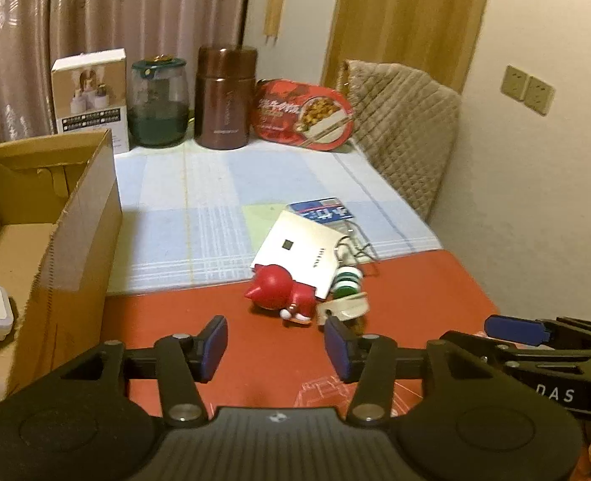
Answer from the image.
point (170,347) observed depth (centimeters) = 9.1
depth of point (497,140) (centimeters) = 75.8
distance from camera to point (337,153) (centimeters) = 63.5
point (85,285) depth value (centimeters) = 21.9
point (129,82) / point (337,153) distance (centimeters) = 43.4
